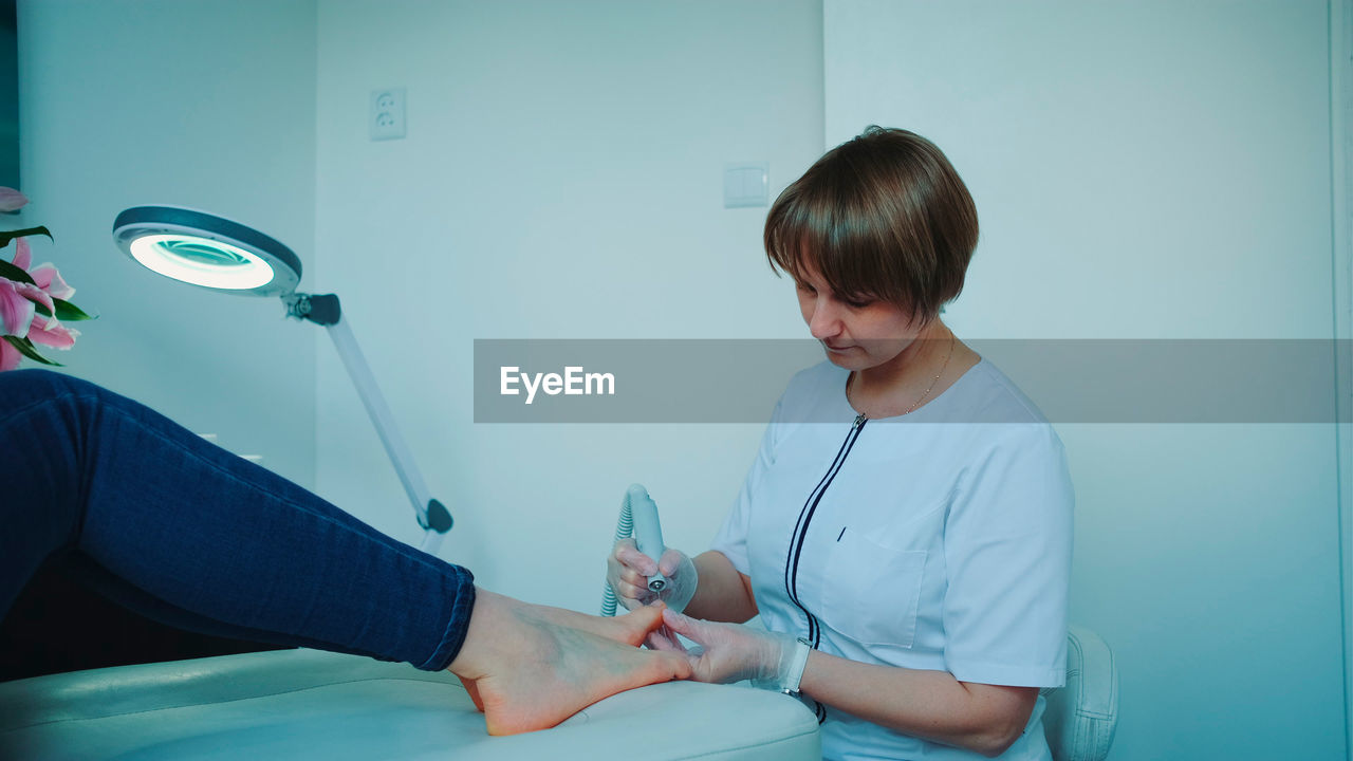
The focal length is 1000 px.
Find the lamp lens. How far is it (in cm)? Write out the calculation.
Location: (202, 261)
Endpoints: (130, 246), (272, 276)
Size in pixels = sqrt((272 - 130)^2 + (276 - 246)^2) = 145 px
True size: about 18.2 cm
Depth = focal length * true size / size in pixels = 1000 * 18.2 / 145 = 125.5 cm
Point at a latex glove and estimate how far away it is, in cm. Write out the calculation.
Location: (740, 653)
Endpoints: (663, 622), (802, 670)
Size in pixels = sqrt((802 - 663)^2 + (670 - 622)^2) = 147 px
True size: about 15.0 cm
Depth = focal length * true size / size in pixels = 1000 * 15.0 / 147 = 102.0 cm
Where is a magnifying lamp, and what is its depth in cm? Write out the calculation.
Location: (270, 276)
Endpoints: (136, 206), (450, 520)
Size in pixels = sqrt((450 - 136)^2 + (520 - 206)^2) = 444 px
True size: about 55.9 cm
Depth = focal length * true size / size in pixels = 1000 * 55.9 / 444 = 125.9 cm
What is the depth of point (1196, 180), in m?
1.481
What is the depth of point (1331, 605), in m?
1.448
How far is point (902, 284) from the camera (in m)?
1.028
